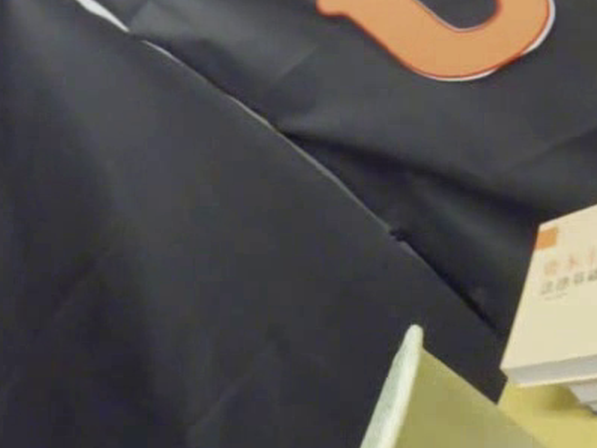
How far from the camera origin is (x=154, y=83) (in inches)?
34.05

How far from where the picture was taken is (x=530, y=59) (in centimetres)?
57.2

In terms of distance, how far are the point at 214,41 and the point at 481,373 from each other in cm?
92.6

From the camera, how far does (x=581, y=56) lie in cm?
52.1

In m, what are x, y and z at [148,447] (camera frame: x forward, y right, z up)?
(0.662, -0.247, -0.387)

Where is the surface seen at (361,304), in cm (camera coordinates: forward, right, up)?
(85.5, 11.3, -16.4)

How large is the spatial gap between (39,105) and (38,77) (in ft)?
0.269

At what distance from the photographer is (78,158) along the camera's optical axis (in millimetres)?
776

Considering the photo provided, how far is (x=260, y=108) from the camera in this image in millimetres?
922

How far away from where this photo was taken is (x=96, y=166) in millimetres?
782

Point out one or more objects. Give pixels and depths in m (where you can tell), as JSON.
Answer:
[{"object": "storage box lid", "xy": [391, 447]}, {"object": "black cloth wall", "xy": [29, 296], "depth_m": 0.677}]

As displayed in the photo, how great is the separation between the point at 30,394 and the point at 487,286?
0.840m

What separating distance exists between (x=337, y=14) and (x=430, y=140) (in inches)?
11.07

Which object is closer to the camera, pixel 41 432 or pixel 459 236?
pixel 41 432

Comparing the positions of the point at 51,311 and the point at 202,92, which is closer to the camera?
the point at 51,311

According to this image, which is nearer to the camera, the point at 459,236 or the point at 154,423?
the point at 154,423

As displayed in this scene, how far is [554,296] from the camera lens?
1.540ft

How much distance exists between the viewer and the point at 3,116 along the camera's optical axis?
2.456 ft
